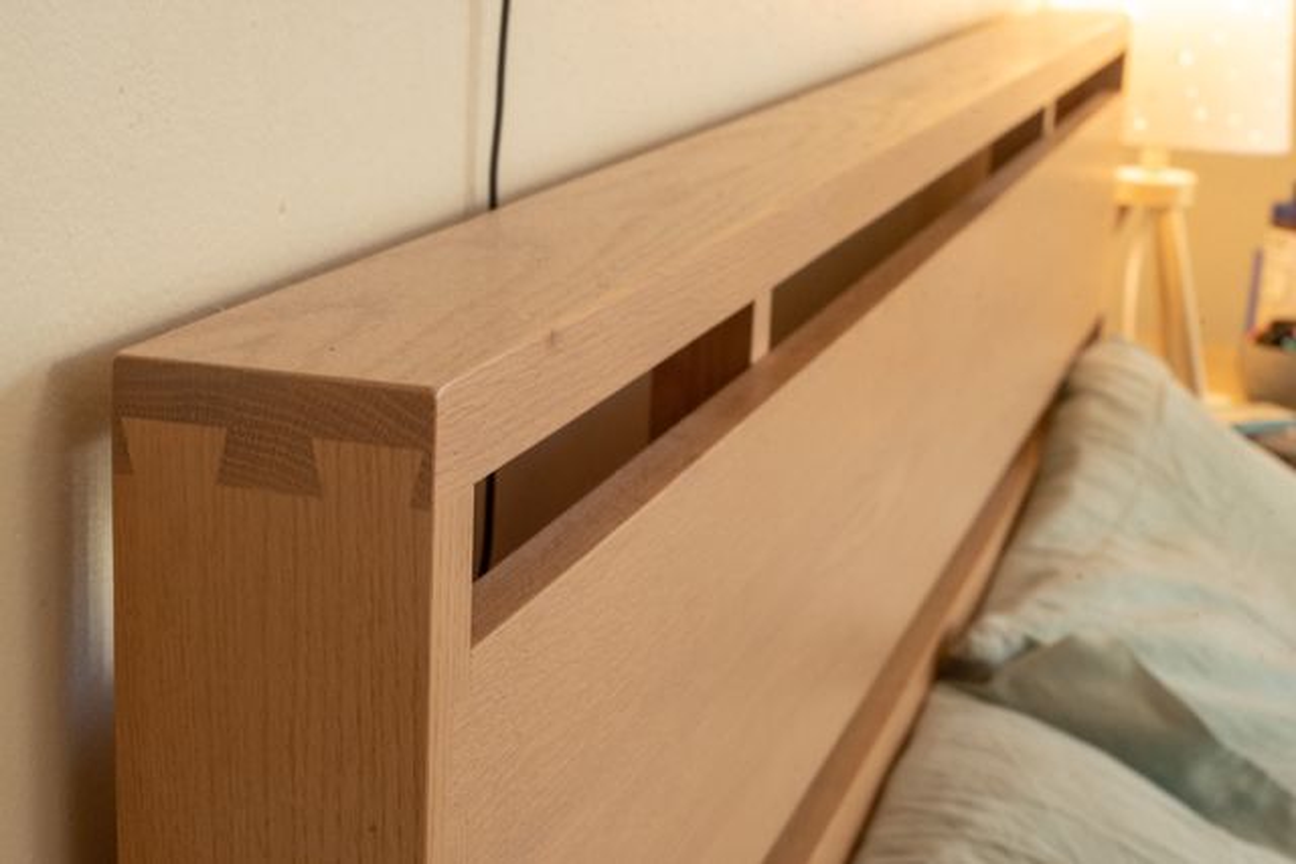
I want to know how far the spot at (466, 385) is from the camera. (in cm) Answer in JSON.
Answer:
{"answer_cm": 110.3}
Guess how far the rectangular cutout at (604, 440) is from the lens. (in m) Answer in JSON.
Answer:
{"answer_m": 1.554}
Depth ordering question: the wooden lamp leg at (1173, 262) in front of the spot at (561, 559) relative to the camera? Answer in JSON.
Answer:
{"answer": false}
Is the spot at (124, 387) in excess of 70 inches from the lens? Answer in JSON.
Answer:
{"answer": false}
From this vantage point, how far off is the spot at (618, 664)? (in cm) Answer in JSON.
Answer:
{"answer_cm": 131.2}
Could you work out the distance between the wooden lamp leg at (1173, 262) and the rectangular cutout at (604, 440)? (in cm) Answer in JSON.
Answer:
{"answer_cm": 187.2}
